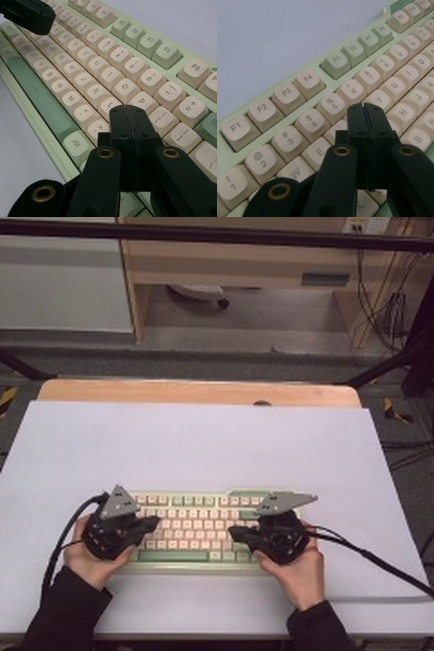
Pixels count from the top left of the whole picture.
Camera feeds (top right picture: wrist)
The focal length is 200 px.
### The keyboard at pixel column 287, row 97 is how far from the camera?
Roughly 14 cm.

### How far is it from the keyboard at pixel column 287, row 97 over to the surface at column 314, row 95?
About 2 cm.

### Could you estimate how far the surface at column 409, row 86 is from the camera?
15 cm.

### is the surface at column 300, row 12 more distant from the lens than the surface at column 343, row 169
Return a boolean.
true

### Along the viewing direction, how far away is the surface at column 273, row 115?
Maybe 13 cm.

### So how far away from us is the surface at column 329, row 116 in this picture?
Roughly 13 cm.

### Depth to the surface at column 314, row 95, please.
The depth is 15 cm.

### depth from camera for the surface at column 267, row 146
It's roughly 12 cm from the lens.

